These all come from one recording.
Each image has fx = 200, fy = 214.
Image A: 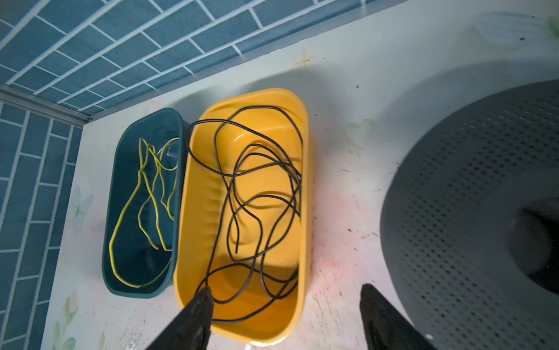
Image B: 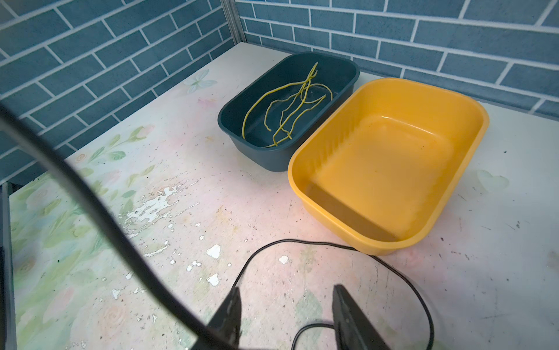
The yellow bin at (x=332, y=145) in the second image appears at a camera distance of 12.4 in.
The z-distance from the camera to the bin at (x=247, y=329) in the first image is 7.7 in.
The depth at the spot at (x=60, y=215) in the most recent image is 14.7 in.
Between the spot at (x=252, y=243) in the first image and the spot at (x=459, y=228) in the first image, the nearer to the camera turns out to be the spot at (x=459, y=228) in the first image.
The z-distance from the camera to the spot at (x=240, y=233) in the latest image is 11.2 in.
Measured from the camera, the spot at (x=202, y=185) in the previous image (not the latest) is 10.5 in away.
